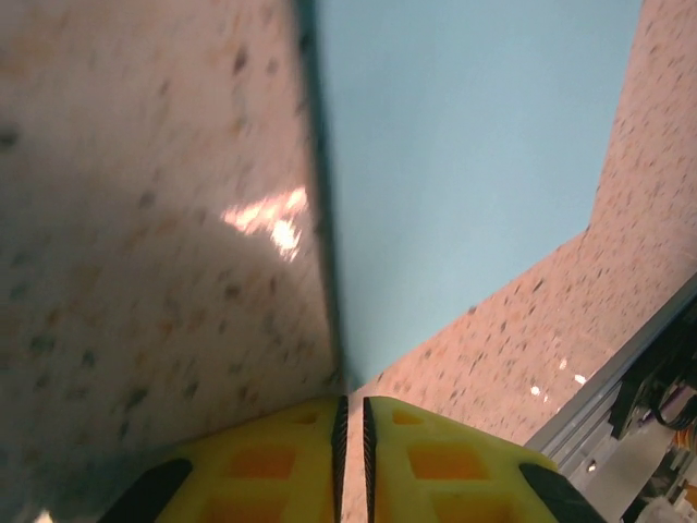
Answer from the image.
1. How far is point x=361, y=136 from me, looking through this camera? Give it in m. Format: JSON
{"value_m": 0.068}
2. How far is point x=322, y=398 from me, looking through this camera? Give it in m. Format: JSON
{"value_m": 0.086}
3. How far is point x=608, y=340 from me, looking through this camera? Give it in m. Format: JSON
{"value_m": 0.210}
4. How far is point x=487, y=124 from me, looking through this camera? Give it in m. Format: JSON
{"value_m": 0.086}
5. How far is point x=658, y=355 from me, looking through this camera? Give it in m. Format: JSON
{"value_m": 0.281}
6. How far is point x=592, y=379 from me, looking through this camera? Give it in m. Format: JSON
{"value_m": 0.224}
